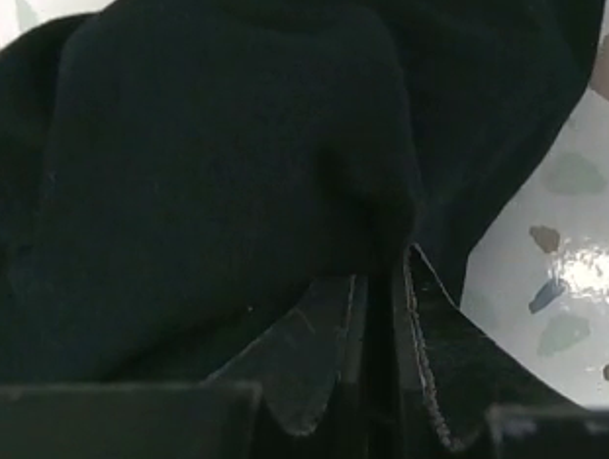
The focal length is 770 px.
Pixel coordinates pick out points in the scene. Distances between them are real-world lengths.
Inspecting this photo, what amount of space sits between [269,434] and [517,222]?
226 mm

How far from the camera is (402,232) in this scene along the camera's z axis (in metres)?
0.15

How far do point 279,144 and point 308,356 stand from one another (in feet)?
0.23

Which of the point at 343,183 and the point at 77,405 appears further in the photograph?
the point at 343,183

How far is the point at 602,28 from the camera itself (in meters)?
0.23

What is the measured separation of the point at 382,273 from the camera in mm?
125

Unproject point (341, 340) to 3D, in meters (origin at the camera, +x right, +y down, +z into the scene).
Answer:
(0.005, 0.013, 0.095)

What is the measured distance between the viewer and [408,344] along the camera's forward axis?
94 mm

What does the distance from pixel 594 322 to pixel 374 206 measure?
0.443 ft

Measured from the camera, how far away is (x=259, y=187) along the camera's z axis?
156 mm

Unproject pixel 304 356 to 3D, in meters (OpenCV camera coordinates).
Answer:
(0.000, 0.014, 0.091)

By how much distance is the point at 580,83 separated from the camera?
226 mm

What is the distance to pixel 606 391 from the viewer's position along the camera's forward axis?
0.26 metres

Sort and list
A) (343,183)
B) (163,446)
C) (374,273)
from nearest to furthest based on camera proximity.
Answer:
(163,446)
(374,273)
(343,183)

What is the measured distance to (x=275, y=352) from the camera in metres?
0.09

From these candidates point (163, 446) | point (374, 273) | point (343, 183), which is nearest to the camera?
point (163, 446)

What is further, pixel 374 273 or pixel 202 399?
pixel 374 273

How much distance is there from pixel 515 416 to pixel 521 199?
228 mm

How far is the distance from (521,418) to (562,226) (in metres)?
0.23

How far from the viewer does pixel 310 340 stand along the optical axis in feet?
0.31

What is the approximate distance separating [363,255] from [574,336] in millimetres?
142

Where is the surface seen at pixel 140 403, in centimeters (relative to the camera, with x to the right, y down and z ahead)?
(-0.7, 0.8, 3.6)
